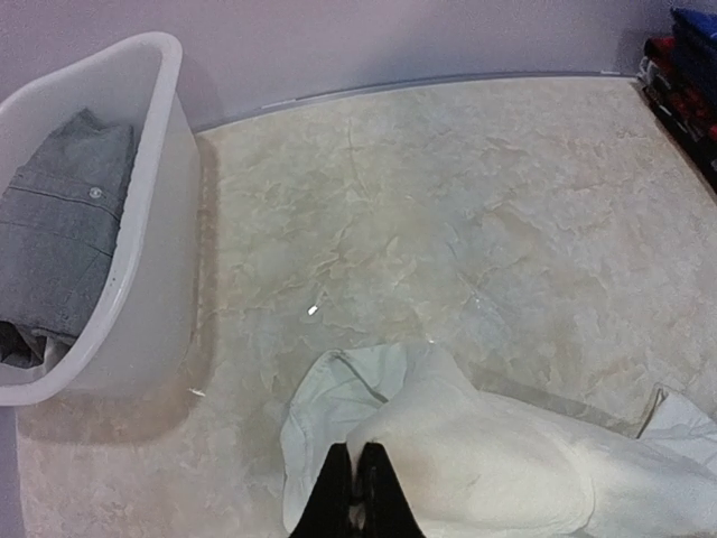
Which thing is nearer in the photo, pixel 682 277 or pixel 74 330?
pixel 74 330

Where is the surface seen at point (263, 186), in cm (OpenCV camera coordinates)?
(-9.4, -7.8, 37.7)

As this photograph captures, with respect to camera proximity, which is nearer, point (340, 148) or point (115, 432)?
point (115, 432)

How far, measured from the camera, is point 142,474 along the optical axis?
0.26 meters

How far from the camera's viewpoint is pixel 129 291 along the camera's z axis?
19.0 centimetres

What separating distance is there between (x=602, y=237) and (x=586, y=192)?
2.20 inches

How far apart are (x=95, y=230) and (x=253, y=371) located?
17.7 centimetres

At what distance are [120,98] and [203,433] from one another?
35.0 centimetres

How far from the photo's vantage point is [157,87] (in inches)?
9.53

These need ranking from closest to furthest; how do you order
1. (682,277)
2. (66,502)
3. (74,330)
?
(74,330)
(66,502)
(682,277)

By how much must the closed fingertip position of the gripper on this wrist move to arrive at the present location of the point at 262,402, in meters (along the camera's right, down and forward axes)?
(-0.075, 0.059, 0.193)

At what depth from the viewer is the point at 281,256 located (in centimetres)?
34.2

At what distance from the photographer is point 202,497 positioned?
25.2cm

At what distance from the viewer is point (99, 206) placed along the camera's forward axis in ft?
0.90

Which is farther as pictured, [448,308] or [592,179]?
[592,179]

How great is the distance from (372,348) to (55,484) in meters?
0.34

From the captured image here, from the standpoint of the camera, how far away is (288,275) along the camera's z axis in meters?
0.33

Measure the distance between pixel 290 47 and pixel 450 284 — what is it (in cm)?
31.1

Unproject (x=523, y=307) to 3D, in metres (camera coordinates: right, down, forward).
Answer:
(0.146, 0.039, 0.308)

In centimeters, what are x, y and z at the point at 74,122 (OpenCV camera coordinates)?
(-30.9, -15.4, 32.1)

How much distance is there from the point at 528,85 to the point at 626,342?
0.34 m

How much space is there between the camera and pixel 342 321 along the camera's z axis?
1.024ft

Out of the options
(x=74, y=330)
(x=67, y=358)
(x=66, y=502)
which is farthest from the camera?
(x=66, y=502)

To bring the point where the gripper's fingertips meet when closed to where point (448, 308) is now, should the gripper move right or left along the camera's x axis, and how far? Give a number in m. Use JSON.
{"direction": "right", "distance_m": 0.078}

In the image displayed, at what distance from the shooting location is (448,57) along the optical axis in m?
0.43

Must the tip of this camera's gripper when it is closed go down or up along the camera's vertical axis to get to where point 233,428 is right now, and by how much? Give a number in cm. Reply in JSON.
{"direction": "down", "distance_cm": 8.1}

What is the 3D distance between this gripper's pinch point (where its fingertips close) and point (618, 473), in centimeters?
20.6
